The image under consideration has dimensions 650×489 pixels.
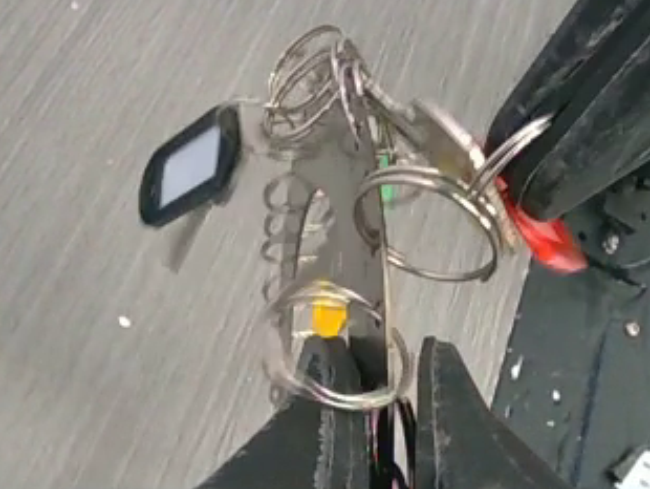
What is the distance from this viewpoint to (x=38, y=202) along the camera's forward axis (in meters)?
0.390

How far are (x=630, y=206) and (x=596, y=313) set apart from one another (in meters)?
0.082

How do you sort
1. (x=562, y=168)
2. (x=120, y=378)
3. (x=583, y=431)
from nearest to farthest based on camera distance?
(x=562, y=168) < (x=120, y=378) < (x=583, y=431)

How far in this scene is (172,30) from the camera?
1.487 feet

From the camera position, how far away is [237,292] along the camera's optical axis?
0.407 metres

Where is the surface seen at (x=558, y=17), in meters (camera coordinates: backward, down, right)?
(-0.576, -0.162, 0.167)

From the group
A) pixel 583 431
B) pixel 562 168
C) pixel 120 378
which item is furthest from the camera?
pixel 583 431

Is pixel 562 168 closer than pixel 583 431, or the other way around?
pixel 562 168

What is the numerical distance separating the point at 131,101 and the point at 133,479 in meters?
0.186

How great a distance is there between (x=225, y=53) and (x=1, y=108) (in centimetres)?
12.0

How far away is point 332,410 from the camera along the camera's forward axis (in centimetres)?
10.6

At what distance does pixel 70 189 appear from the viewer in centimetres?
39.8

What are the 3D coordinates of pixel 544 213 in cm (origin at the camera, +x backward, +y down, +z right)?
(-10.7, -0.4, 2.9)

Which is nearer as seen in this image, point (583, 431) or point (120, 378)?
point (120, 378)

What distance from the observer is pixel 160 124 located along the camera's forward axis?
1.405 feet

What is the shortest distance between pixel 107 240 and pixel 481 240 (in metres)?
0.207

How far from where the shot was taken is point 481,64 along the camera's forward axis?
0.529m

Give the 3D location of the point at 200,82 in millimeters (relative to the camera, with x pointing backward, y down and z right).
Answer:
(-446, -86, -65)

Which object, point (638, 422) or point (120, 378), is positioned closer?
point (120, 378)

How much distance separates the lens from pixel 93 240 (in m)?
0.392

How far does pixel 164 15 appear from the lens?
0.454 meters

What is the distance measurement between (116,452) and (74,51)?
0.200 metres
